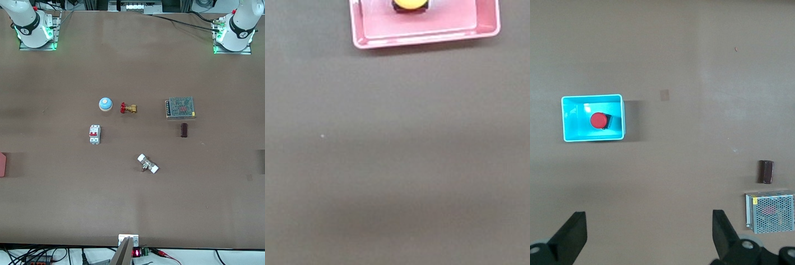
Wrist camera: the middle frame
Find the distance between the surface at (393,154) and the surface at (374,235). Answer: 0.101 meters
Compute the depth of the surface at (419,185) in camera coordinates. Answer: 0.581 meters
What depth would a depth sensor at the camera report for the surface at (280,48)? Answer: 0.551 meters
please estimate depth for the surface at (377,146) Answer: 0.572 meters
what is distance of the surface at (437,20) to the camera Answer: 0.552 meters
